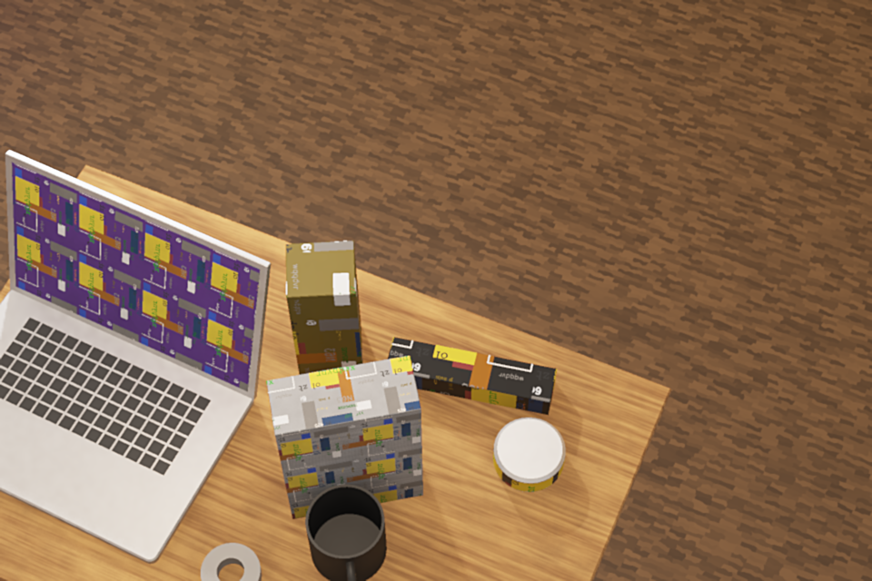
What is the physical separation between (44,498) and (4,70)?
5.577 feet

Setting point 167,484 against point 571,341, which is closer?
point 167,484

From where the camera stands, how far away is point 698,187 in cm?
322.4

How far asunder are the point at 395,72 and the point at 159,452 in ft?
5.26

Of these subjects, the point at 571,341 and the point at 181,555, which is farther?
the point at 571,341

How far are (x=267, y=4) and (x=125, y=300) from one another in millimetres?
1634

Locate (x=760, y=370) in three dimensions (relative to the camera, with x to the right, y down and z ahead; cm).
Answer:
(60.8, 15.0, 301.5)

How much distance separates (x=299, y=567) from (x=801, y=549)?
1.26 meters

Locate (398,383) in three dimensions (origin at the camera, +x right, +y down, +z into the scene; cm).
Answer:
(-4.0, 10.0, 172.7)

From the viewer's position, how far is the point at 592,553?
1.88 meters

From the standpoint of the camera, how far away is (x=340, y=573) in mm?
1825

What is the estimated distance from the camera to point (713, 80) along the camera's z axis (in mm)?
3360

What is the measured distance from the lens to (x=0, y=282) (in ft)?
10.23

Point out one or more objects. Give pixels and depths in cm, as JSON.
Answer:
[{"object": "can", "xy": [529, 454], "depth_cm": 190.1}]

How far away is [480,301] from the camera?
10.145 ft

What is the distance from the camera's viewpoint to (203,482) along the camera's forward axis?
1913 mm

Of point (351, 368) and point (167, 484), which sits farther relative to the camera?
point (167, 484)

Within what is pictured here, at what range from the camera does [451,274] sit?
10.247 ft
